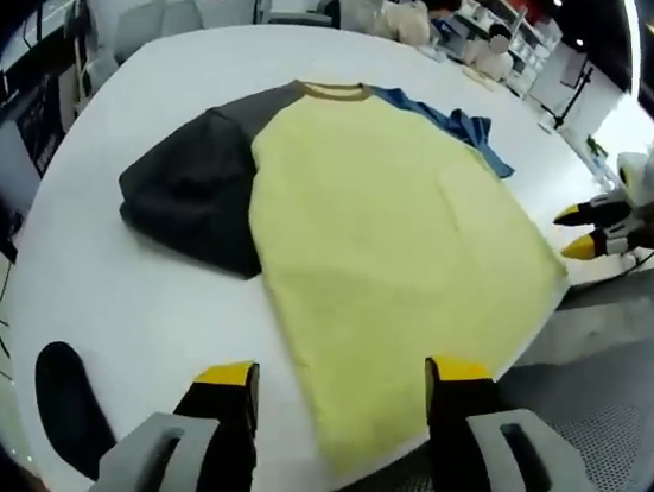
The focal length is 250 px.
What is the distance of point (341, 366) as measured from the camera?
144mm

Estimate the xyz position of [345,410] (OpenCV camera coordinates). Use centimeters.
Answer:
(1.0, 10.0, 13.0)

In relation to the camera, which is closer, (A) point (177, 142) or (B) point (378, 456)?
(B) point (378, 456)

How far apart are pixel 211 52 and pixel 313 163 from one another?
485mm

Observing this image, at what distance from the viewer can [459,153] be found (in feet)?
1.061

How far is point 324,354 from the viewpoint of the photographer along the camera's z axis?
0.477 feet

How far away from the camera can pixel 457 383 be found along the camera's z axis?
0.078 metres

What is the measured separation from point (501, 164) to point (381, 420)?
43.7 cm

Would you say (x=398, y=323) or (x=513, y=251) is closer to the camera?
(x=398, y=323)

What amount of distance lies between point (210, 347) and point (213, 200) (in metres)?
0.108

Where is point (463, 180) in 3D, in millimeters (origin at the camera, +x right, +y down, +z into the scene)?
(175, -86, 284)

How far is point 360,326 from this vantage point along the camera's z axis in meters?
0.160

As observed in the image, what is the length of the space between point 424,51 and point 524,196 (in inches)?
39.37

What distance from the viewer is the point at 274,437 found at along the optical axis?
115 millimetres

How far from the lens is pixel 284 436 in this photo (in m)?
0.116

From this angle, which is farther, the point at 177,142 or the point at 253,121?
the point at 253,121

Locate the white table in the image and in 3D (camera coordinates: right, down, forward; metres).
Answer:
[134,310], at (-0.136, 0.044, 0.134)

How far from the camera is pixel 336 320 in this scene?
15.9 cm
